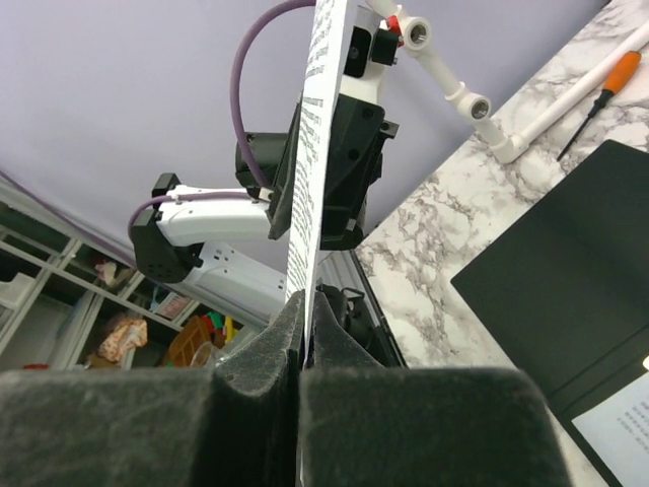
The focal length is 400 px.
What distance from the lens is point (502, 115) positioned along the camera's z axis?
763 mm

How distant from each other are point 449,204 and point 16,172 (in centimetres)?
80.0

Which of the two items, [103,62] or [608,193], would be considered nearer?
[608,193]

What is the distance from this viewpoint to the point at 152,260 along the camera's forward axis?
0.513 meters

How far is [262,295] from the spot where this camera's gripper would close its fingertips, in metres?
0.451

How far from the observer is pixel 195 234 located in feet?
1.594

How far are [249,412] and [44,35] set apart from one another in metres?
0.793

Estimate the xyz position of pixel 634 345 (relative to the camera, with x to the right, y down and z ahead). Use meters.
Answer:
(0.324, 0.105, 0.415)

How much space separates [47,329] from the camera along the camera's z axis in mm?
2546

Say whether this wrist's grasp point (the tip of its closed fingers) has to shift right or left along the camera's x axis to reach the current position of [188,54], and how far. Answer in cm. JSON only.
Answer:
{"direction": "left", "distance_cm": 22.8}

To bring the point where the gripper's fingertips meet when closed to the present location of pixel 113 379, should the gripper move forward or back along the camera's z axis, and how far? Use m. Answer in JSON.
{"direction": "back", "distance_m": 0.116}

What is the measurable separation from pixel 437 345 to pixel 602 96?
0.454m

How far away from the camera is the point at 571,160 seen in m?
0.595

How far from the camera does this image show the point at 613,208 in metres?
0.510

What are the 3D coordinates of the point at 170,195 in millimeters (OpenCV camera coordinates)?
(-191, -62, 483)

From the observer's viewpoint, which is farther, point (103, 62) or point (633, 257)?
point (103, 62)

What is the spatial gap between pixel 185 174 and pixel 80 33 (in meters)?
0.270

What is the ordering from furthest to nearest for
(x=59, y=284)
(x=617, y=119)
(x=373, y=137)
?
1. (x=59, y=284)
2. (x=617, y=119)
3. (x=373, y=137)

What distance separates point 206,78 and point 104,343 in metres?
2.295

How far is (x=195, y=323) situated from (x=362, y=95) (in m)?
2.435

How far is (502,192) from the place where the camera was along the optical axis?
2.175 feet

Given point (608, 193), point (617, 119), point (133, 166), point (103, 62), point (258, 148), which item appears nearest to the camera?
point (258, 148)

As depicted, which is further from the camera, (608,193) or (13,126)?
(13,126)

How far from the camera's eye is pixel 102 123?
0.696 meters

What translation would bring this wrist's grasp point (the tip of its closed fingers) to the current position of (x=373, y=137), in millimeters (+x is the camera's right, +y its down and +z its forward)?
(39, -97, 135)

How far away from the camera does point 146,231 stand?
47.9cm

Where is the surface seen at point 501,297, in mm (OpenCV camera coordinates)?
(247, 73, 562)
